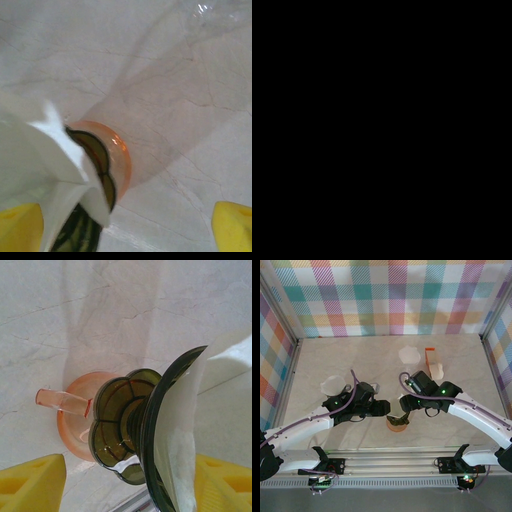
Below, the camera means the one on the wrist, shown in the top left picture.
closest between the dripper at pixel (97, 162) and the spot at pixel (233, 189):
dripper at pixel (97, 162)
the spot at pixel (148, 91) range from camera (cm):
26.8
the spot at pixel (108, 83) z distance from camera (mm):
274
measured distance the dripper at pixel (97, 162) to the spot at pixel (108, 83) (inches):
5.0
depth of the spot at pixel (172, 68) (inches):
10.5
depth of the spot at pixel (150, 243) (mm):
259
